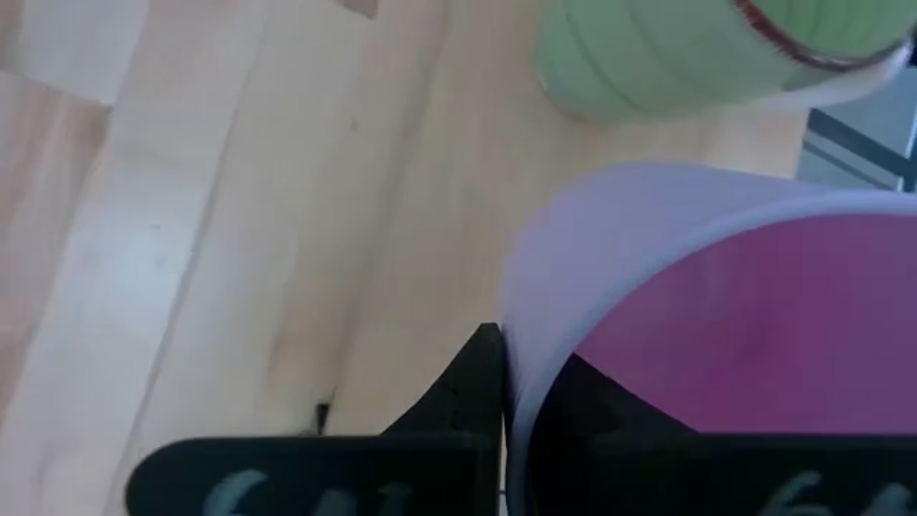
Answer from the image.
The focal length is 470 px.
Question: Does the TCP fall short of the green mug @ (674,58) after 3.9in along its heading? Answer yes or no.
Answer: No

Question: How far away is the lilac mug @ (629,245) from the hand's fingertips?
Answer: 1.8in

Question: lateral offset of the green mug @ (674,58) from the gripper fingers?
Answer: 1.9in right

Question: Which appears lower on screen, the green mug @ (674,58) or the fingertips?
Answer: The fingertips

